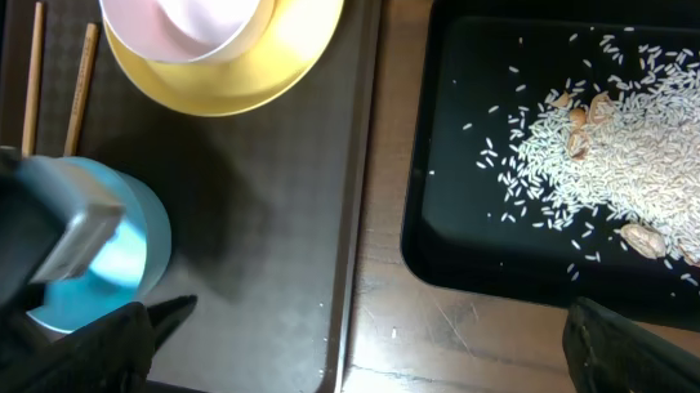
Q1. Camera-to-spot at pixel [516, 205] range in cm? Return JSON.
A1. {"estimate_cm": 27.6}

Q2. What's the range from the camera to the spot at pixel [493, 340] in cm? Return JSON.
A2. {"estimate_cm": 28.4}

Q3. Check which of the spot at pixel [117, 160] and the spot at pixel [154, 58] is farther from the camera. Return JSON.
A3. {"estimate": "spot at pixel [117, 160]"}

Q4. How far away from the viewer does the spot at pixel [584, 99] sit in cm? Return JSON.
A4. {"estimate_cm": 26.6}

Q5. Tell me the distance between the camera and the spot at pixel [466, 200]. Give it in cm. Return JSON.
A5. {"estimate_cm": 28.2}

Q6. What's the depth to the spot at pixel [297, 271] in cm? Return JSON.
A6. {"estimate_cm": 30.4}

